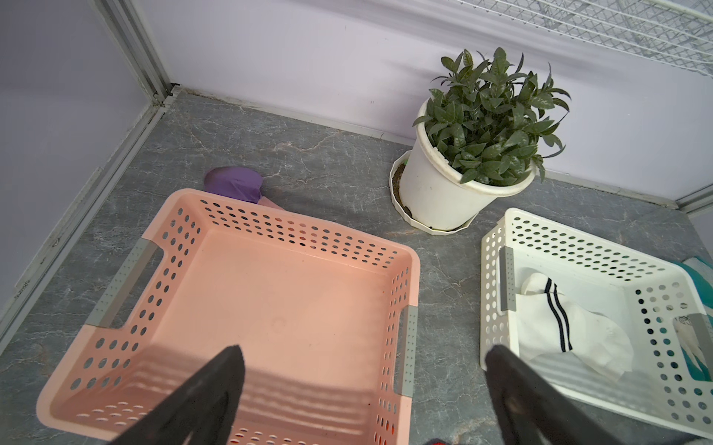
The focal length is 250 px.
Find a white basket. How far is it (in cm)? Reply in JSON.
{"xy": [578, 247], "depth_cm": 40.4}
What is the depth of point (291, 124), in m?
0.474
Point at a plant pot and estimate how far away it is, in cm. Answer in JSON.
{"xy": [436, 193], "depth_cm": 34.4}
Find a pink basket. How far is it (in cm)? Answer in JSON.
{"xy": [270, 308], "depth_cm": 32.3}
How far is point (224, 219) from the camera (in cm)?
32.8
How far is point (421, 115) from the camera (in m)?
0.317
